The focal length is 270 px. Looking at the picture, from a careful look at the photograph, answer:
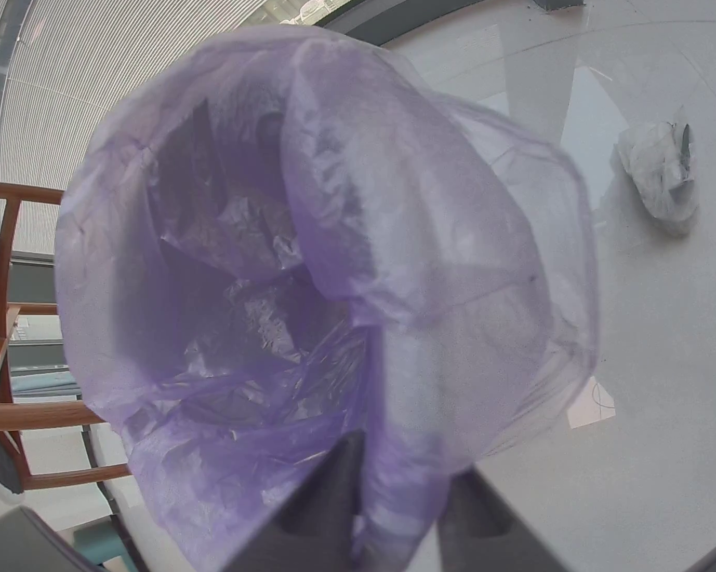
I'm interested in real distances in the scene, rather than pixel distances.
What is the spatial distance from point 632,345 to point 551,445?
0.412ft

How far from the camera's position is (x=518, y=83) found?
236mm

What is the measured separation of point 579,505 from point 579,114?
0.42 meters

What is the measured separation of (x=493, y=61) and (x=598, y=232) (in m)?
0.25

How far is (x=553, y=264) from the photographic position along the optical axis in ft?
0.68

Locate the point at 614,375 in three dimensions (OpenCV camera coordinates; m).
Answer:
(0.235, 0.082, 0.173)

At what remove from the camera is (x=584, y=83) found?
195 mm

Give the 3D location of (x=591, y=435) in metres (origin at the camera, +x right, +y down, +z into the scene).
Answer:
(0.220, 0.144, 0.176)

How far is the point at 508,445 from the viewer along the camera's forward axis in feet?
0.71

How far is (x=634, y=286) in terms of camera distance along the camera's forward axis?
0.17 meters

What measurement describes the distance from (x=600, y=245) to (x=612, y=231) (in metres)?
0.02

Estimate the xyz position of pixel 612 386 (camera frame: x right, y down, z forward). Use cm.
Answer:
(23.4, 9.3, 17.3)

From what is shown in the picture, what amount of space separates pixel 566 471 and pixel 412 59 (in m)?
0.54

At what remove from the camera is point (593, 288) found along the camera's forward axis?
0.19m

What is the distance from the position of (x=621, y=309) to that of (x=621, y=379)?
0.220 feet

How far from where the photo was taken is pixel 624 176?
0.18 metres

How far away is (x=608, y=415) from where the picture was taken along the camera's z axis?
17.0cm

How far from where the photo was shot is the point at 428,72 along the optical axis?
11.73 inches
